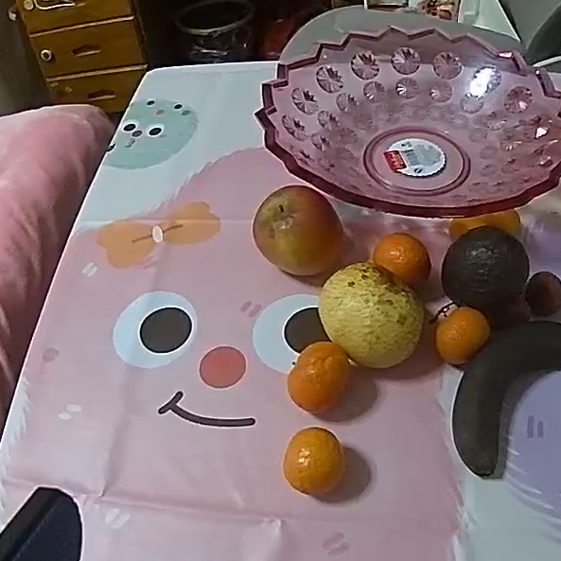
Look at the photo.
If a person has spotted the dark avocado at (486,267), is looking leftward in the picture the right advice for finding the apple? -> yes
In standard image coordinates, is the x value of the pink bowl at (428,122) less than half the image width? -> no
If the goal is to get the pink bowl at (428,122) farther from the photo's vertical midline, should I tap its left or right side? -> left
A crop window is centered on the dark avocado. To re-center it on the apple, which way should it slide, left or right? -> left
